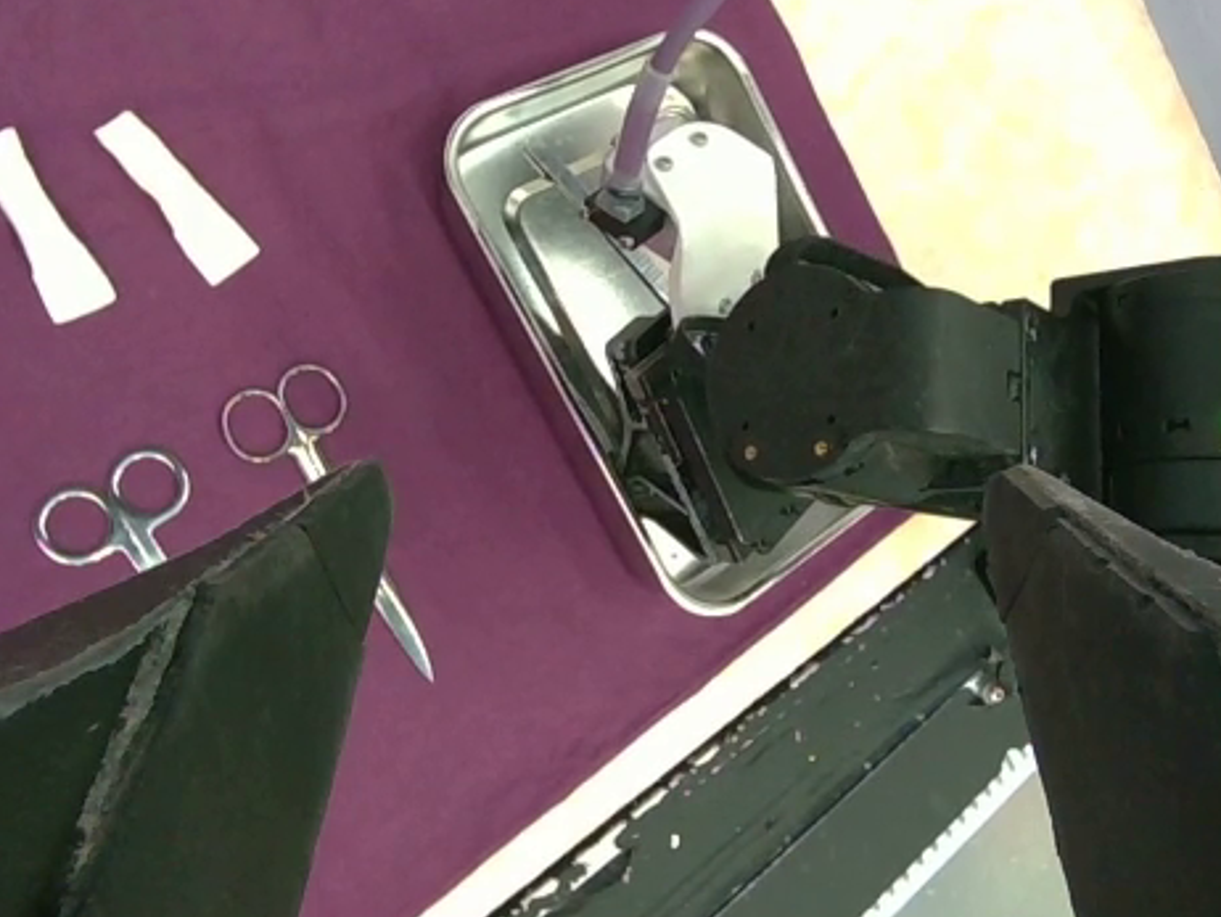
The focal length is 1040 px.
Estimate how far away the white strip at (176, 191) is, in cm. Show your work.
True size ≈ 7.2 cm
Endpoints: (118, 116), (236, 269)
Apparent size = √((236 - 118)² + (269 - 116)²) = 193 px
Distance from the camera = focal length × true size / apparent size = 1040 × 7.2 / 193 = 38.8 cm
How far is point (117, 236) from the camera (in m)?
0.39
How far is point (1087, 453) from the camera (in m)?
0.27
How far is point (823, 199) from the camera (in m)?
0.55
